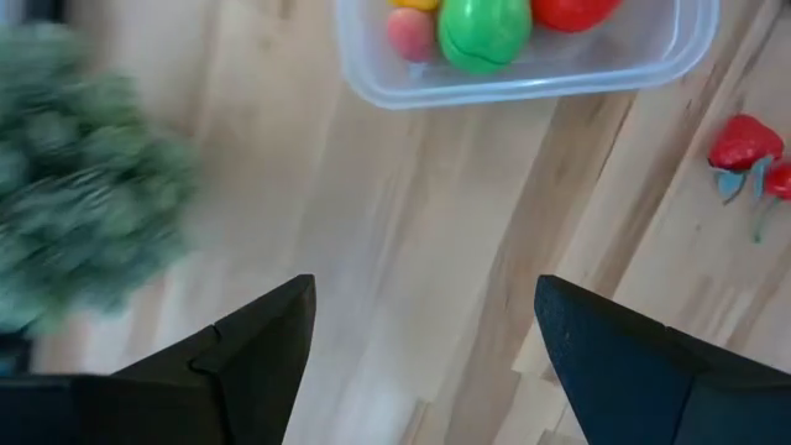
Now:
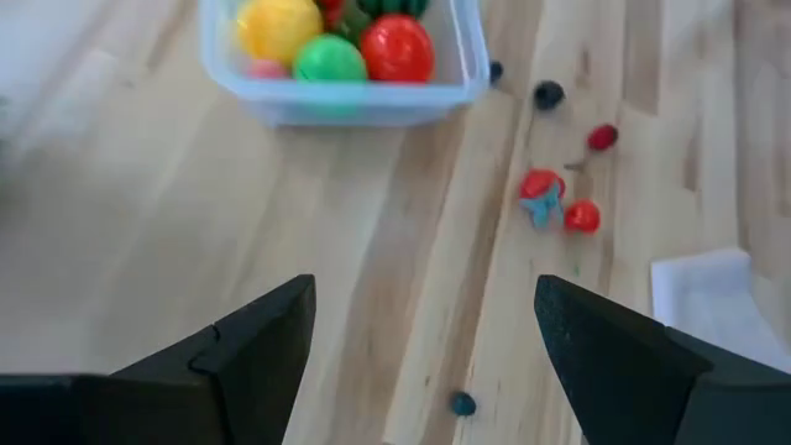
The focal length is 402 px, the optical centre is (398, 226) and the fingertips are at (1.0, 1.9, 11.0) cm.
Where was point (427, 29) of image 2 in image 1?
out of view
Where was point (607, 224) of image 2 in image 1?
out of view
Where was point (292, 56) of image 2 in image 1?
[437, 6]
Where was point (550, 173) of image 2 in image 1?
[766, 137]
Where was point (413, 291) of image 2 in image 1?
[555, 253]
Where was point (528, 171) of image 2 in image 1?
[733, 115]
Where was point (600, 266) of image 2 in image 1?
[789, 237]
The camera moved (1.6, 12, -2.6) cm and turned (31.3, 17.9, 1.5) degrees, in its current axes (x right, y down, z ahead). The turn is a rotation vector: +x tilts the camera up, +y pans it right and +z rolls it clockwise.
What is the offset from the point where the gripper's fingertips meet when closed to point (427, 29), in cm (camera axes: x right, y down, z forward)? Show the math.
Same point in image 1: out of view, so can't triangulate
Estimated depth ≈ 30.3 cm
Right of the camera ≈ 2.2 cm
Down from the camera ≈ -15.0 cm
From the fingertips = (right, down, depth) - fingertips = (2.2, -15.0, 30.3) - (1.0, 1.9, 11.0) = (1.2, -16.9, 19.3) cm
Would the fingertips close on that exact spot? no
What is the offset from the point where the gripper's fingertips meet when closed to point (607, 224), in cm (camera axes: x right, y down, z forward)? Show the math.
Same point in image 1: out of view, so can't triangulate
Estimated depth ≈ 32.3 cm
Right of the camera = (x - centre x) · depth / focal length = (607 - 398) · 32.3 / 402 = 16.8 cm
Down from the camera = (y - centre y) · depth / focal length = (224 - 226) · 32.3 / 402 = -0.2 cm
From the fingertips = (right, down, depth) - fingertips = (16.8, -0.2, 32.3) - (1.0, 1.9, 11.0) = (15.8, -2.1, 21.3) cm
Would the fingertips close on that exact spot? no
